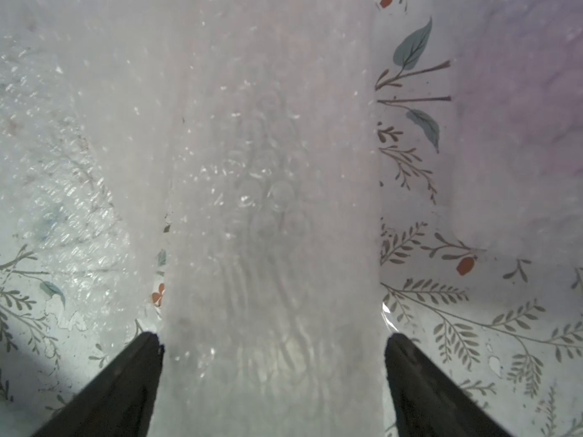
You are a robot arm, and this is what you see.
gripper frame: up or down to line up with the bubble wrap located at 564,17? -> up
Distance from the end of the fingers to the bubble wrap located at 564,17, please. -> 23.0 centimeters
